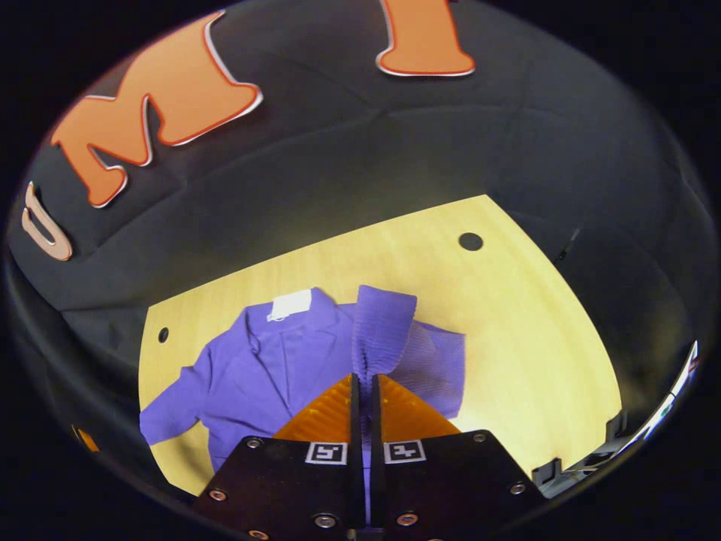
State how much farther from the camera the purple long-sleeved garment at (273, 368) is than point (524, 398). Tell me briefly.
Something like 124 mm.
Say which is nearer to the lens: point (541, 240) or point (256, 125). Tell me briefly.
Looks like point (256, 125).
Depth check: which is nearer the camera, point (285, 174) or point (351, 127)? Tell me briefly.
Pretty sure it's point (351, 127).
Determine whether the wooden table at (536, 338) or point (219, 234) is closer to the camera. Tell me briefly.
It looks like the wooden table at (536, 338) is nearer.
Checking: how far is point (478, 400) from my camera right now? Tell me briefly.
I'd estimate 274 mm.
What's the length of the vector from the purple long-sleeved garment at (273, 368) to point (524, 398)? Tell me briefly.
423 mm
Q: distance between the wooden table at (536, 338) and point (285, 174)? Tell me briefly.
Just about 514 mm.
